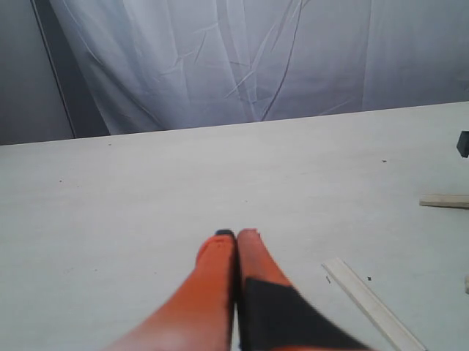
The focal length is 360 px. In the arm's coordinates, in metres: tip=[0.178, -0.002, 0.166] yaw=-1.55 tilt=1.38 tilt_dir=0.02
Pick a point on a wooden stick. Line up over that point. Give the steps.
Wooden stick: pixel (375, 310)
Spot straight below the gripper: below the image
Error right in the image ≈ 0.116 m
Error up in the image ≈ 0.118 m
Image right, in the arm's axes = (cos(yaw), sin(yaw)) = (cos(-1.55), sin(-1.55)) = (0.021, -1.000)
Image up, in the arm's axes = (-sin(yaw), cos(yaw)) = (1.000, 0.021)
Move = error right * image right + error up * image up = 0.116 * (0.021, -1.000) + 0.118 * (1.000, 0.021) = (0.120, -0.114) m
New position = tip + move = (0.178, -0.002) + (0.120, -0.114) = (0.298, -0.116) m
Length of the move = sqrt(0.120^2 + (-0.114)^2) = 0.166 m
Lined up to begin with (within 0.02 m)? 0.166 >= 0.02, so no
